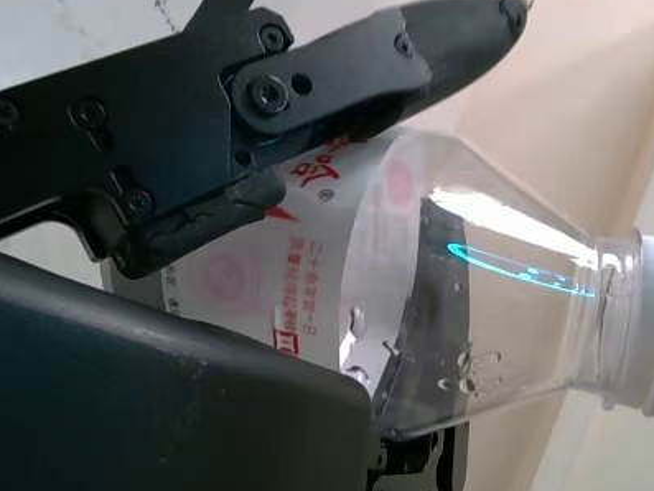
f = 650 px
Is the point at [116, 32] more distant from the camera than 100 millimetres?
Yes.
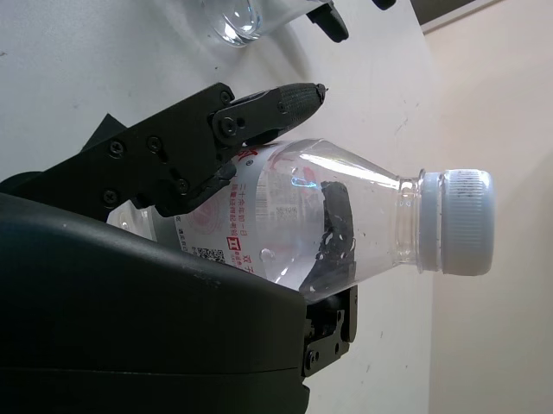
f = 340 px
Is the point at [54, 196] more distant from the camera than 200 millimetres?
No.
